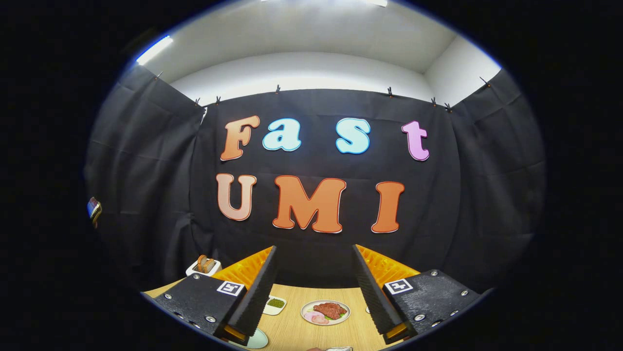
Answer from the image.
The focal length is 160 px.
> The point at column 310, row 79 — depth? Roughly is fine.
Close to 0.92 meters.
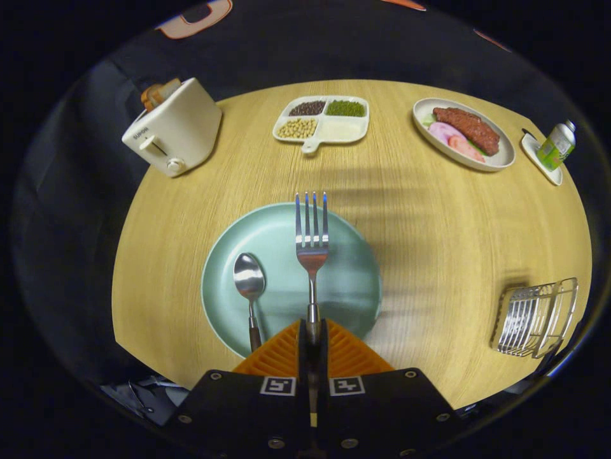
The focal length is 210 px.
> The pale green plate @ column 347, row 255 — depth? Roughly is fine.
Close to 0.23 meters.
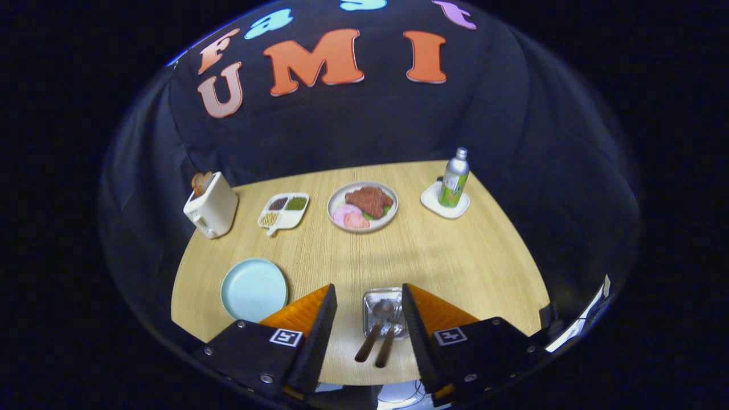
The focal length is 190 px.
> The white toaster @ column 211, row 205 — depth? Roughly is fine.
Close to 0.45 meters.
